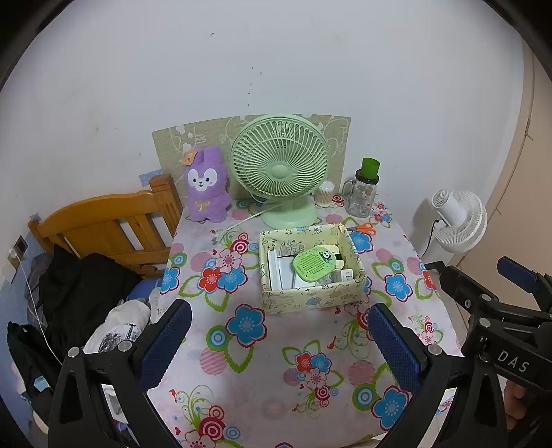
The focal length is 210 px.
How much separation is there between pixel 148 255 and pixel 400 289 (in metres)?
0.930

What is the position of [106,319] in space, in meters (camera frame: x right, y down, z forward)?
(-0.618, 0.285, 0.535)

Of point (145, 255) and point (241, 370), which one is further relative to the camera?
point (145, 255)

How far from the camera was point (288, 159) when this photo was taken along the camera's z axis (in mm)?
394

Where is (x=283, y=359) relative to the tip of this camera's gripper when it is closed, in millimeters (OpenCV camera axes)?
(10, 193, 229)

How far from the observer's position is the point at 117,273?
0.728m

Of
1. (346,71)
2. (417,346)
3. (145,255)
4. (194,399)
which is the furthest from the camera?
(145,255)

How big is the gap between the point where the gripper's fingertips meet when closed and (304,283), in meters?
0.311

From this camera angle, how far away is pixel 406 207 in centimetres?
83.5

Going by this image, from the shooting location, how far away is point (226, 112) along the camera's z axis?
0.494m

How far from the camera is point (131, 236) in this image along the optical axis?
733 mm

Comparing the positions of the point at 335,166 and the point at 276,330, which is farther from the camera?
the point at 335,166

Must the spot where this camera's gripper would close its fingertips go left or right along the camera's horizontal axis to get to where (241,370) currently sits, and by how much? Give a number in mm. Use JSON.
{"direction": "left", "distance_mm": 70}

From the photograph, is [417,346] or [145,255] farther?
[145,255]

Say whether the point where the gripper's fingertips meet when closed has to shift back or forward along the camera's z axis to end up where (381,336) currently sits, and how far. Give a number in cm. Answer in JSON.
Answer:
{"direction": "back", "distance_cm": 4.0}

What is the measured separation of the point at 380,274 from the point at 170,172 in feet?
2.255

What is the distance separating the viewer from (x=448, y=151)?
0.624 metres

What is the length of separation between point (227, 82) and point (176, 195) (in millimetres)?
392

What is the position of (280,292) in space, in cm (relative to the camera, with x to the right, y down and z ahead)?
(0.4, 8.9, 35.8)

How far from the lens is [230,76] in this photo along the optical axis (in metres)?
0.419

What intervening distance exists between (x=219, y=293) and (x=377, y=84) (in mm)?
730

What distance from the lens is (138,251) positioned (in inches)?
30.78

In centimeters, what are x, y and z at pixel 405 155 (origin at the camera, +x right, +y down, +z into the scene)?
(47.6, -31.9, 63.9)

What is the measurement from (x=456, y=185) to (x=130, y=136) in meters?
1.383

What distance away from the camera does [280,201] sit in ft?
2.050

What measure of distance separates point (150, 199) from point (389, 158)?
0.840 meters

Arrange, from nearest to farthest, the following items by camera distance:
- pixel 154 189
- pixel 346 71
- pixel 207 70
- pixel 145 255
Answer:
pixel 207 70, pixel 346 71, pixel 154 189, pixel 145 255
